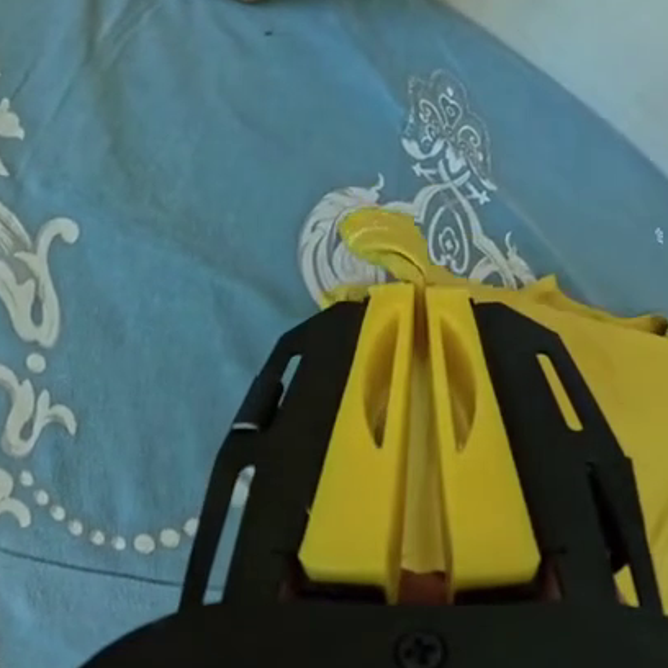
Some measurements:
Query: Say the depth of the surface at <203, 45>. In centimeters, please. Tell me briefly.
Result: I'd estimate 28.9 cm.
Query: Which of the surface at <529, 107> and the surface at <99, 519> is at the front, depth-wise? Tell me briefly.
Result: The surface at <99, 519> is closer to the camera.
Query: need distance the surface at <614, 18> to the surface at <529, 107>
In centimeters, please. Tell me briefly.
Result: About 15.3 cm.
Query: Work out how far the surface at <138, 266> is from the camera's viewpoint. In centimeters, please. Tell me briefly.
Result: The surface at <138, 266> sits about 25.5 cm away.
